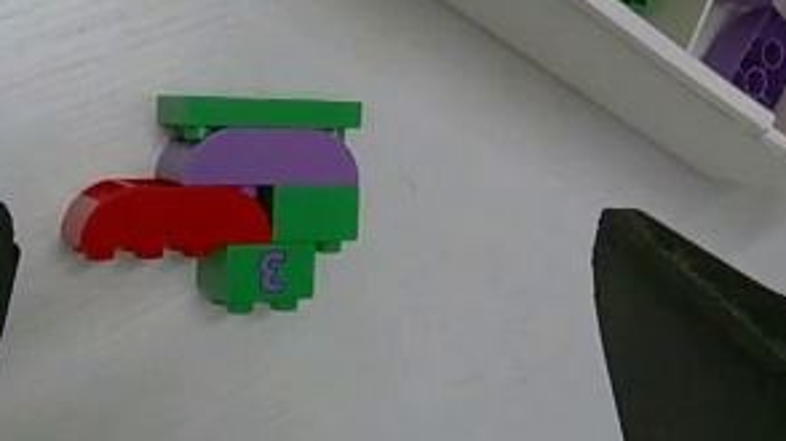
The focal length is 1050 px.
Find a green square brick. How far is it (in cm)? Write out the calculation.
Location: (244, 276)
Opposite edges: (198, 283), (313, 274)
Span in pixels = √((313 - 198)² + (283 - 274)²) = 115 px
Actual span ≈ 3.9 cm
Distance = focal length × actual span / span in pixels = 1050 × 3.9 / 115 = 35.6 cm
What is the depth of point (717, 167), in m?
0.446
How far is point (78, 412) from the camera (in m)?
0.354
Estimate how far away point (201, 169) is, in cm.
33.9
